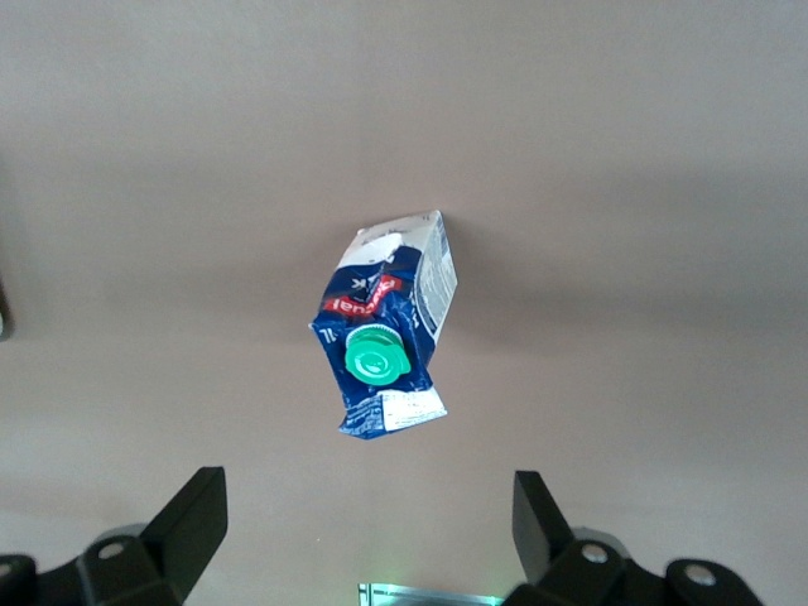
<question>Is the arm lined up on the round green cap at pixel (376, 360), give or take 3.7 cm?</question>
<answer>yes</answer>
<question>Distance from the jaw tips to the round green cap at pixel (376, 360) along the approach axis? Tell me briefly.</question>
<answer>9.7 cm more.</answer>
